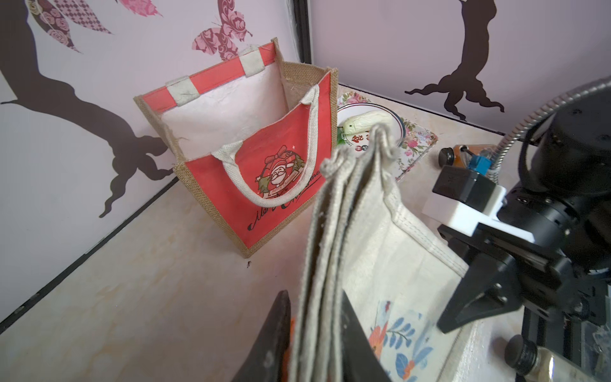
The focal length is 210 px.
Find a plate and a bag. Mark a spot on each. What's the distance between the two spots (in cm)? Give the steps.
Plate: at (357, 141), depth ≈ 55.0 cm
Bag: at (253, 110), depth ≈ 43.2 cm
Difference across the image ≈ 24.0 cm
Depth difference = 55.0 − 43.2 = 11.8 cm
Total distance = √(difference across the image² + depth difference²) = √(24.0² + 11.8²) = 26.7 cm
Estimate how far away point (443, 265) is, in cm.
18.5
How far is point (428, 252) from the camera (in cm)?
17.1
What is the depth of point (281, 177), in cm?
38.8
